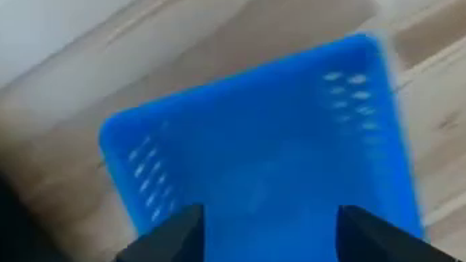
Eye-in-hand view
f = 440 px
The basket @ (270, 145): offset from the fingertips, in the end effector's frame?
0.6 centimetres to the right, 2.2 centimetres down, 12.2 centimetres forward.
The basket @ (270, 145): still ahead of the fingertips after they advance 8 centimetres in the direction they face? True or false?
True.
